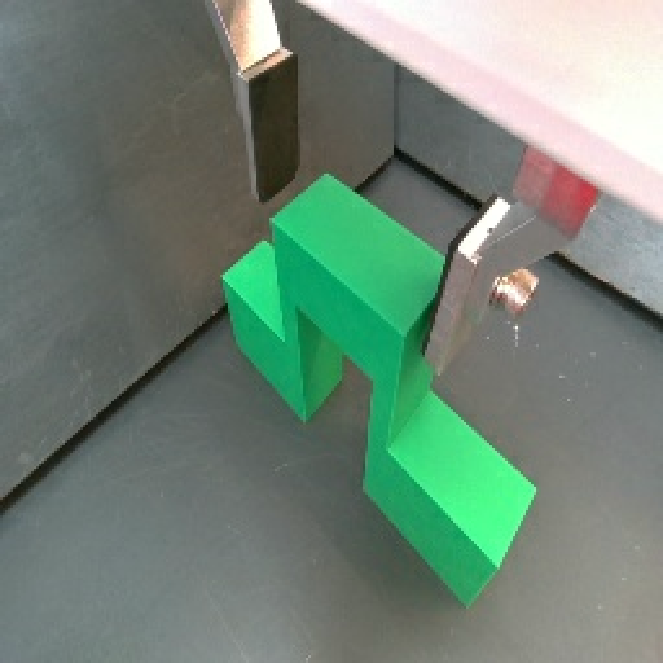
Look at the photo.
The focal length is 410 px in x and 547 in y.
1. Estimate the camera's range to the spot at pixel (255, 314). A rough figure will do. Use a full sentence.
The spot at pixel (255, 314) lies at roughly 203 millimetres from the camera.
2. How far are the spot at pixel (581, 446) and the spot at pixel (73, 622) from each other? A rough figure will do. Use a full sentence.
The straight-line distance between the spot at pixel (581, 446) and the spot at pixel (73, 622) is 253 millimetres.
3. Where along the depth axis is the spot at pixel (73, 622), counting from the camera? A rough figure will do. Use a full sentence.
Along the camera's viewing axis, the spot at pixel (73, 622) is 176 millimetres out.
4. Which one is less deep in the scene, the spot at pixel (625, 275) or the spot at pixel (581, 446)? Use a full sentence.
Between the spot at pixel (625, 275) and the spot at pixel (581, 446), the one more in the foreground is the spot at pixel (581, 446).
